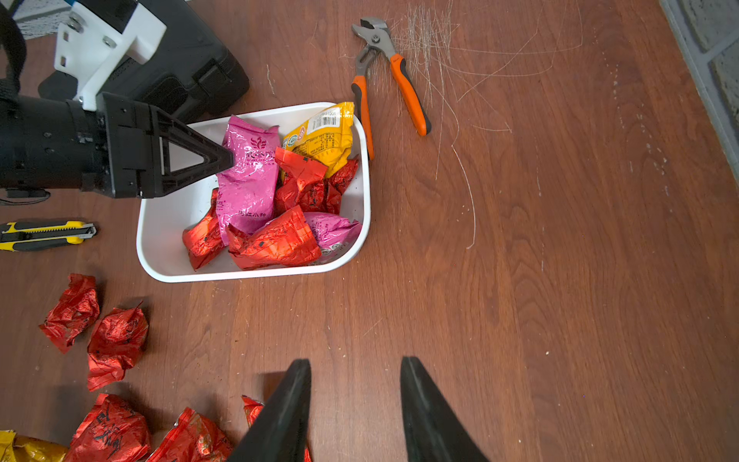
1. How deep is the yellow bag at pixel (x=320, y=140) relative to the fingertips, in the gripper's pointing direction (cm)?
19.4
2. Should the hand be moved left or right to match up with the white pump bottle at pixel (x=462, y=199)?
not found
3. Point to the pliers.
(x=400, y=80)
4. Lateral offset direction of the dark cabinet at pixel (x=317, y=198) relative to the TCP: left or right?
can't see any dark cabinet
